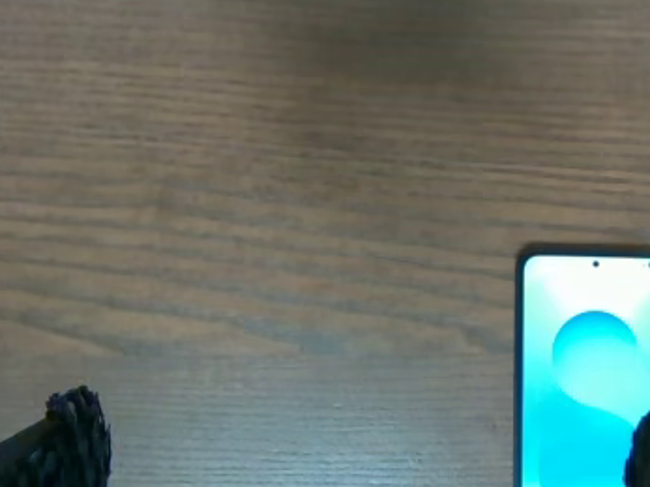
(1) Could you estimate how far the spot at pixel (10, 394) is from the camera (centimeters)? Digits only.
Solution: 29.0
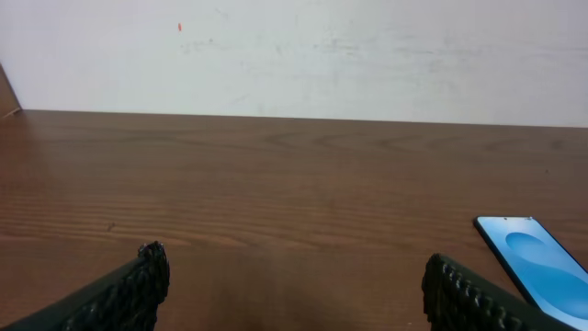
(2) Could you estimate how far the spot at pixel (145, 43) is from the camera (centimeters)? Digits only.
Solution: 54.5
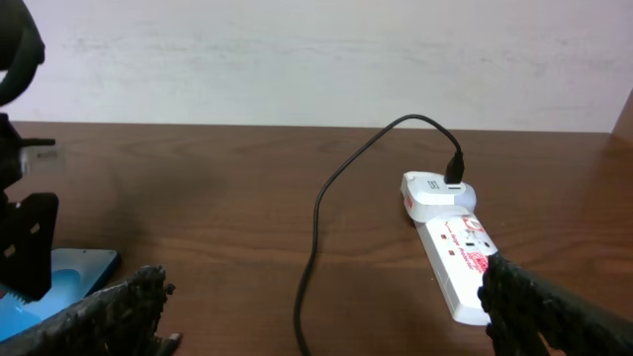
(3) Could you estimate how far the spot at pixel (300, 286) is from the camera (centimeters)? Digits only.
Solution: 29.6
